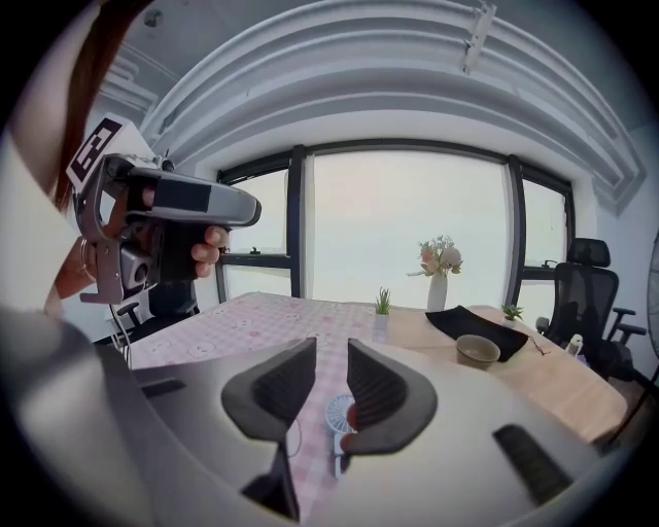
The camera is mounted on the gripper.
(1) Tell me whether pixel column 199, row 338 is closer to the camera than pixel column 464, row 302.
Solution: yes
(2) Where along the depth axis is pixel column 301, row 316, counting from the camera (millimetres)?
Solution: around 607 mm
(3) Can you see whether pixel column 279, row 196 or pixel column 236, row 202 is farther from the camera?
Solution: pixel column 279, row 196
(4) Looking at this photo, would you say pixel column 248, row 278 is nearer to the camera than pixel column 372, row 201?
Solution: no
